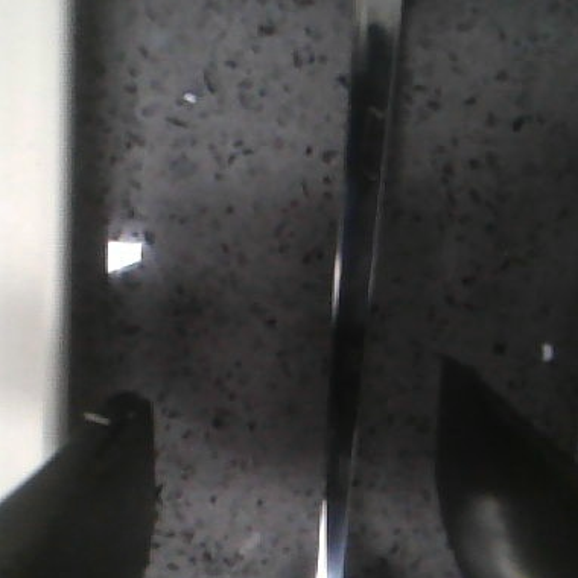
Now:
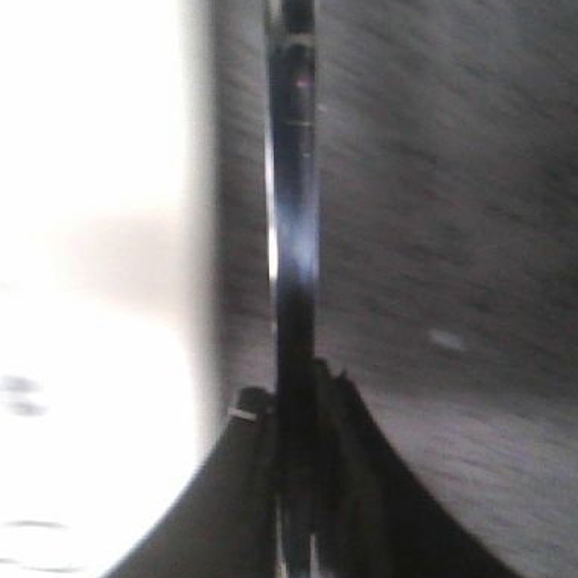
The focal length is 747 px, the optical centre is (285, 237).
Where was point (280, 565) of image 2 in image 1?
on the gripper
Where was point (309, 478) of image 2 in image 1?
on the gripper
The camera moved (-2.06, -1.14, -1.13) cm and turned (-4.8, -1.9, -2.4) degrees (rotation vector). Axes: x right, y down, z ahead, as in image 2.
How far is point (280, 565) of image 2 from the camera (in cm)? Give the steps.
Match in image 1: it moves with the camera, so can't triangulate
Estimated depth ≈ 6.9 cm
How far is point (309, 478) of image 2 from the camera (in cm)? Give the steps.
Match in image 1: it moves with the camera, so can't triangulate
Estimated depth ≈ 9.3 cm
